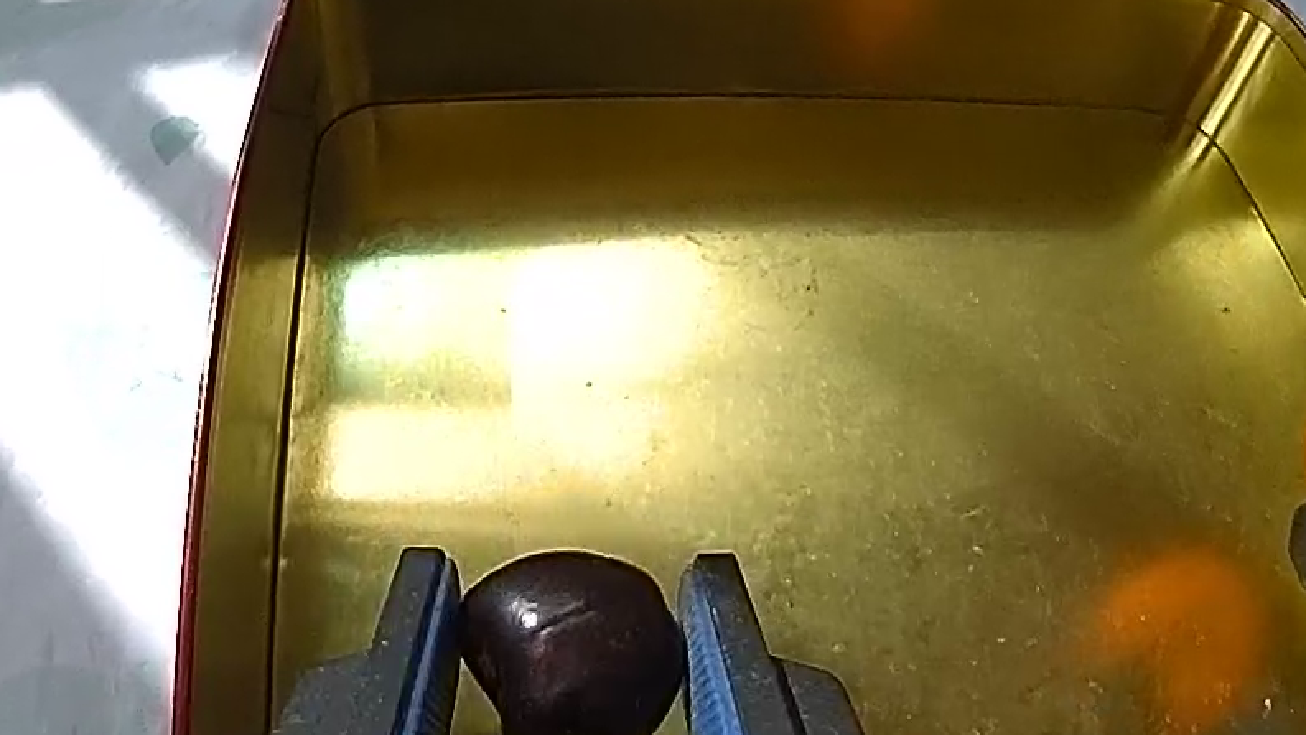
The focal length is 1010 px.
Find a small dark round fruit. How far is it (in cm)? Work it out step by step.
Location: (570, 640)
Opposite edges: (489, 699), (669, 611)
Size in the image = √((669 - 489)² + (699 - 611)²) = 200 px
Actual size ≈ 2.2 cm
Depth = focal length × actual size / size in the image = 1010 × 2.2 / 200 = 11.1 cm
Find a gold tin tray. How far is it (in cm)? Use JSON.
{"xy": [936, 276], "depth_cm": 20.3}
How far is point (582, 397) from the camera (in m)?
0.181
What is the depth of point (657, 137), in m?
0.223
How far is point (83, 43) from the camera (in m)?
0.243
